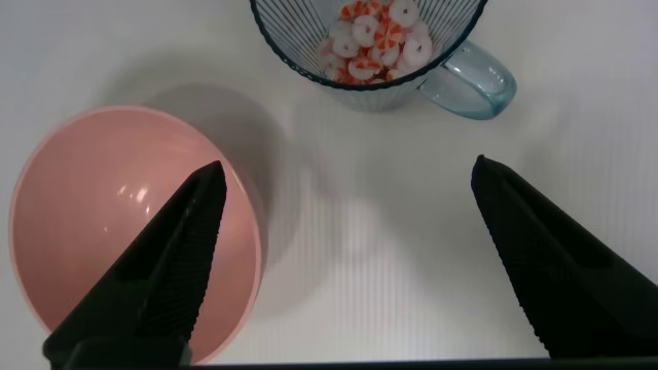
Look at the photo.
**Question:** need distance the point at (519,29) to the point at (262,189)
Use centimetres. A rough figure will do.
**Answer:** 20 centimetres.

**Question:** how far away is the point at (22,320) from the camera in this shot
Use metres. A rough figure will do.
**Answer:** 0.28 metres.

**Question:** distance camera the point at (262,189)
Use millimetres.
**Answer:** 242 millimetres.

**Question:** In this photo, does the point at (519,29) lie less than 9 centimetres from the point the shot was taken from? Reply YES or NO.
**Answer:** NO.

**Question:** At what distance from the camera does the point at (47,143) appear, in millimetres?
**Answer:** 183 millimetres.

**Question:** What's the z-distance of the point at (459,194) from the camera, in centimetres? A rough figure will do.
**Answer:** 22 centimetres.

